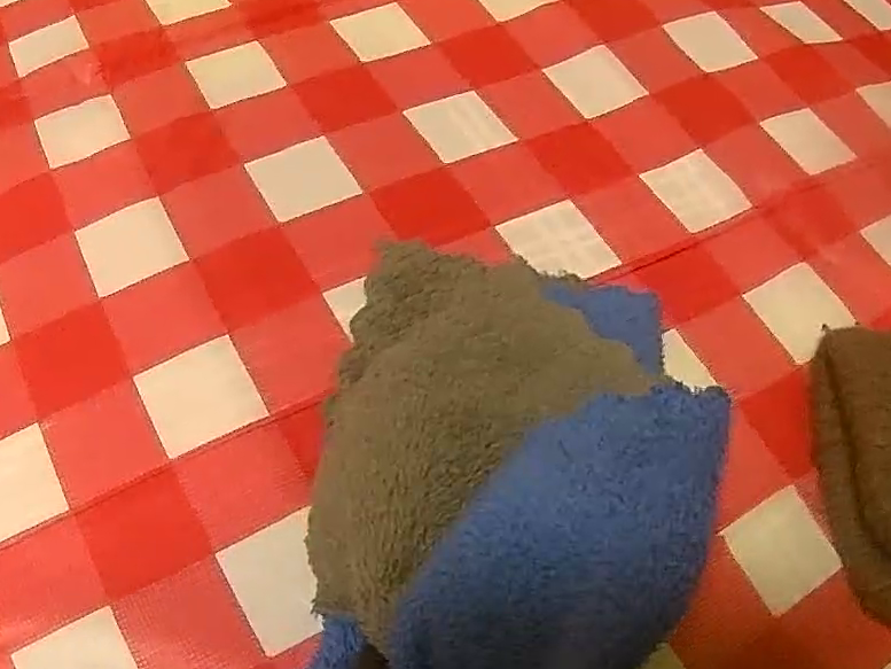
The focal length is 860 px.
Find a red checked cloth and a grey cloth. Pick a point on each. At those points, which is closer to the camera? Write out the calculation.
Red checked cloth: at (4, 224), depth ≈ 22.0 cm
Grey cloth: at (462, 354), depth ≈ 17.2 cm
Compare the depths: 17.2 < 22.0
Closer: grey cloth
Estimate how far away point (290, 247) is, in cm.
22.6
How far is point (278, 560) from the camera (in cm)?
18.8
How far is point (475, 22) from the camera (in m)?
0.279
